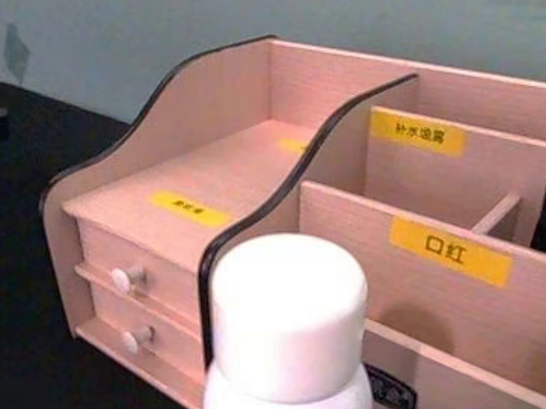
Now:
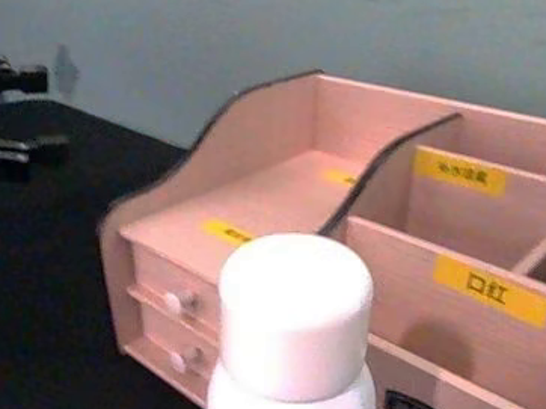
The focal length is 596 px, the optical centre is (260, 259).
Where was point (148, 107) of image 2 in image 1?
[102, 85]
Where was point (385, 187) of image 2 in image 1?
[339, 151]
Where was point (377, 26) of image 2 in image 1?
out of view
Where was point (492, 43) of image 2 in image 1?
[448, 2]
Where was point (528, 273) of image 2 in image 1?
[488, 232]
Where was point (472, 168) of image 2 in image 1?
[429, 127]
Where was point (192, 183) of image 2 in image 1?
[140, 154]
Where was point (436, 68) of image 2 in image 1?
[393, 31]
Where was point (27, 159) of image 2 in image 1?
out of view
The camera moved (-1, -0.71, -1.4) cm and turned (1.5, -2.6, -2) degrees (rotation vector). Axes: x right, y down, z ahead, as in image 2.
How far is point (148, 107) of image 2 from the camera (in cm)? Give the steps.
Same point in image 1: (102, 85)
Lens distortion: small
Without the rotation = (102, 85) rotated by (-1.5, 2.6, 2) degrees = (137, 99)
Disparity in x = 137 - 148 = -11 px
Pixels from centre = 137 - 260 = -123 px
Depth = (focal length * move right - pixels from centre * move ahead) / disparity = (596 * (-1) - (-123) * (-1.4)) / (-11) = (-596 - 172.2) / (-11) = -768.2 / (-11) = 69.8 cm
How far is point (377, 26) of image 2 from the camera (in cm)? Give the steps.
Same point in image 1: out of view, so can't triangulate
Depth by eye ~ 45.5 cm
